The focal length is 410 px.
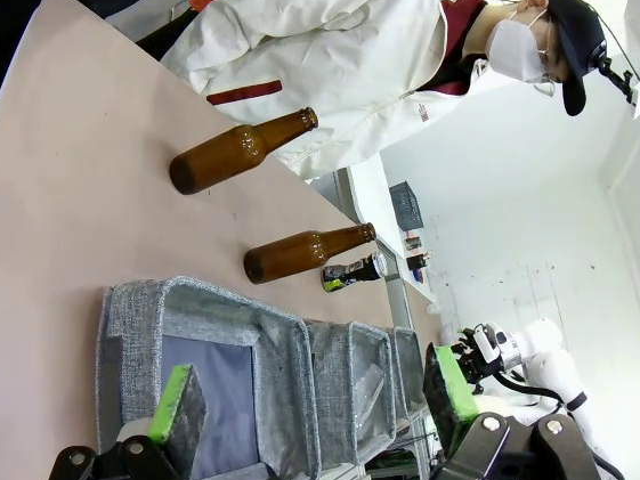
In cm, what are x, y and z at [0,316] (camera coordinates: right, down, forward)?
(-24.2, 5.6, 24.3)

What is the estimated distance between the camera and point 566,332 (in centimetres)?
301.4

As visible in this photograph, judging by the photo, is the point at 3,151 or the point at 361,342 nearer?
the point at 3,151

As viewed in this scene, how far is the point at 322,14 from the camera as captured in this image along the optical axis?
63.0cm

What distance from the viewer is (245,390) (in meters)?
0.50

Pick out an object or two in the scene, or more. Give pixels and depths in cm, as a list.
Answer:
- black can (349, 275): 81.5 cm

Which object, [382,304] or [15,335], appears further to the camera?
[382,304]

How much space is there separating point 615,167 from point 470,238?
154.6cm

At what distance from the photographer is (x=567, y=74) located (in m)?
0.63

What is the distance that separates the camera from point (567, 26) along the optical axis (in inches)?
22.78

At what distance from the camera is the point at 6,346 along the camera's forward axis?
0.24m

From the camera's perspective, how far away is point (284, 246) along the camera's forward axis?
0.57 m

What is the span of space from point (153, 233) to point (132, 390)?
203mm

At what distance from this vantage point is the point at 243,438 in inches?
18.08

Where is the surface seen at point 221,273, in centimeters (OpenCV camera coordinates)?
(-13.1, 4.4, 53.9)

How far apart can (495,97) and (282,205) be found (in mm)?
2305

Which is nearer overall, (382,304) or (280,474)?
(280,474)

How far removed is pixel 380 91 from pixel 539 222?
10.717 feet
